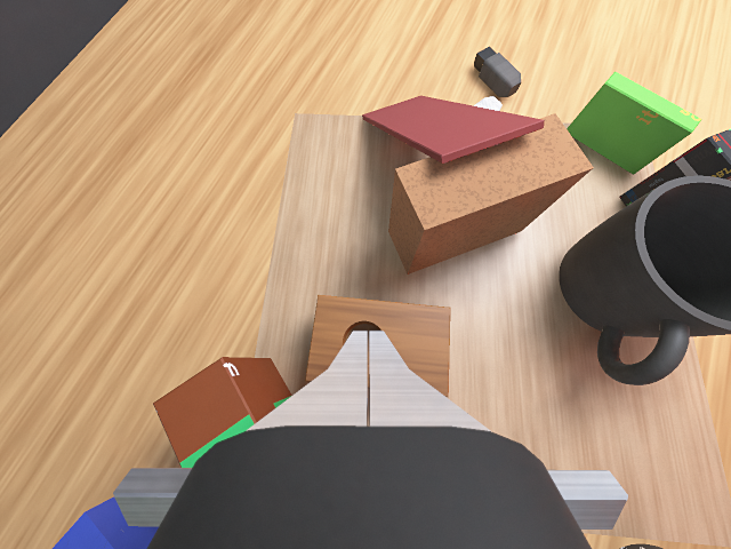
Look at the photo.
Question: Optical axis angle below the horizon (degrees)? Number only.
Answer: 74

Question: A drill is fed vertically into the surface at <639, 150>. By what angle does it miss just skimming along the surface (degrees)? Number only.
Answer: 0

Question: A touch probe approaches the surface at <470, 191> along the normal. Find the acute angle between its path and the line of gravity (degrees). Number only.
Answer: 0

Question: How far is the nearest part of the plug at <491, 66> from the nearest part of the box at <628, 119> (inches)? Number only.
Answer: 2.0

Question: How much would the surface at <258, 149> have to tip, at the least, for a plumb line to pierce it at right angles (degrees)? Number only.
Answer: 0

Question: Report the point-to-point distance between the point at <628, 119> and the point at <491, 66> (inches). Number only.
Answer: 4.1

